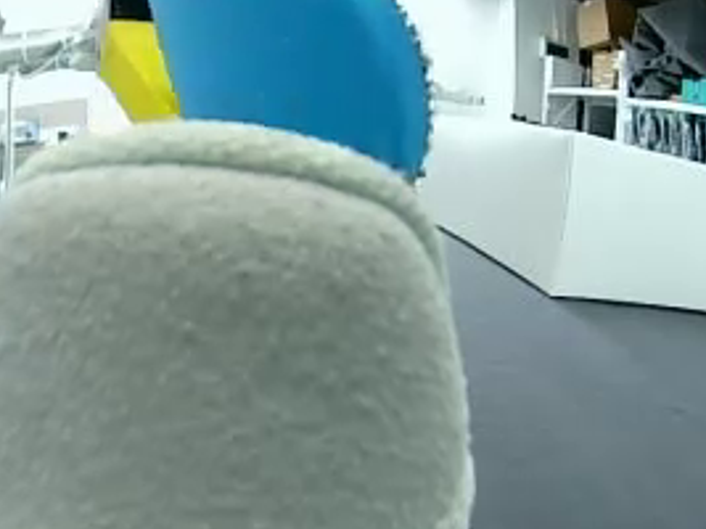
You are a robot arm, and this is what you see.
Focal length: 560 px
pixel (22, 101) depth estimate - 3.95 meters
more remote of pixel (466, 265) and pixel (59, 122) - Pixel (59, 122)
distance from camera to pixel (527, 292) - 0.47 meters
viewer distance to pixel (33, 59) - 1.59 meters
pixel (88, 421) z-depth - 0.05 meters
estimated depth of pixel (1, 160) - 1.81 meters
